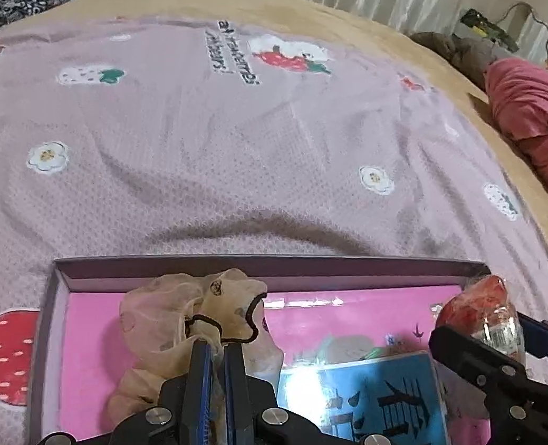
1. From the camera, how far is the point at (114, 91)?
27.5 centimeters
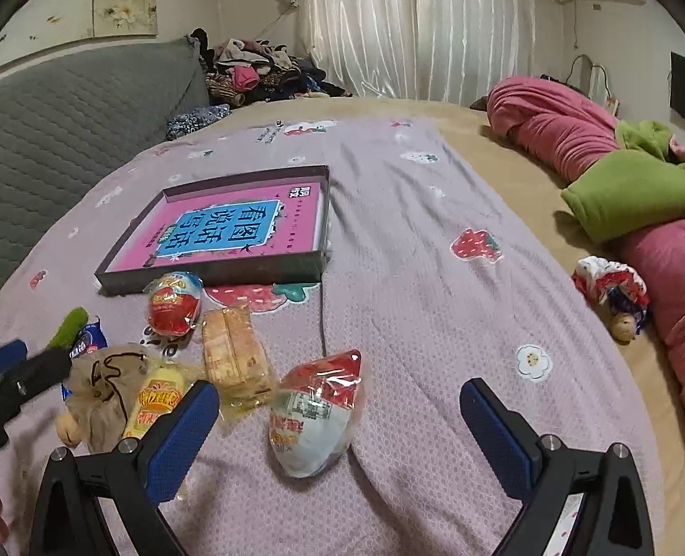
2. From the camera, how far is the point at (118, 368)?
15.8 centimeters
